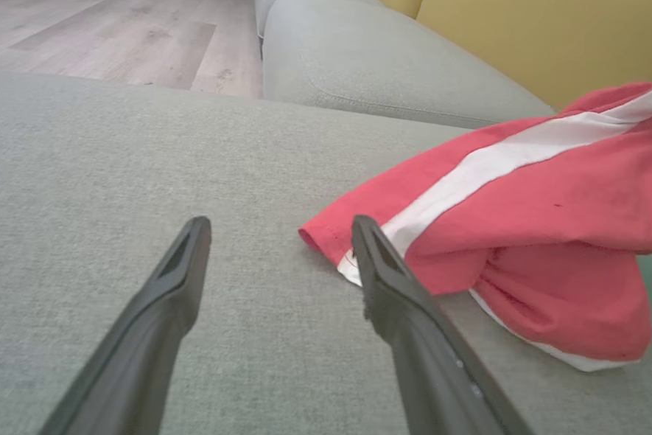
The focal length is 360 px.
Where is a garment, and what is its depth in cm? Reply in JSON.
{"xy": [544, 211], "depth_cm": 18.5}
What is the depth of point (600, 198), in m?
0.19
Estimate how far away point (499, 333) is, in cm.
19.3
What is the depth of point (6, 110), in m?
0.30
